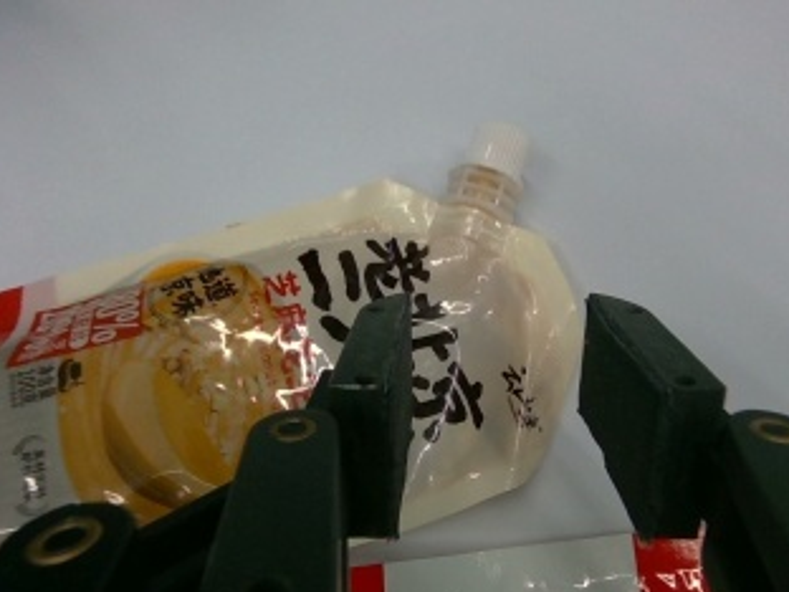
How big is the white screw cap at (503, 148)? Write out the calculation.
Real span ≈ 1.6 cm
Edge pixels: (473, 136), (524, 158)
Span in pixels = sqrt((524 - 473)^2 + (158 - 136)^2) = 56 px
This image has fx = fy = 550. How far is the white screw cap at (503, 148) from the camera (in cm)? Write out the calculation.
Distance = focal length * real span / span in pixels = 550 * 1.6 / 56 = 15.7 cm
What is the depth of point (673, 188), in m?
0.17
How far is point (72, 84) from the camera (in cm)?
18.8
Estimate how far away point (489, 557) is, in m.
0.12
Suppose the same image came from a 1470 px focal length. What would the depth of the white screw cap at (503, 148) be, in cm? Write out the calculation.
Distance = focal length * real span / span in pixels = 1470 * 1.6 / 56 = 42.0 cm
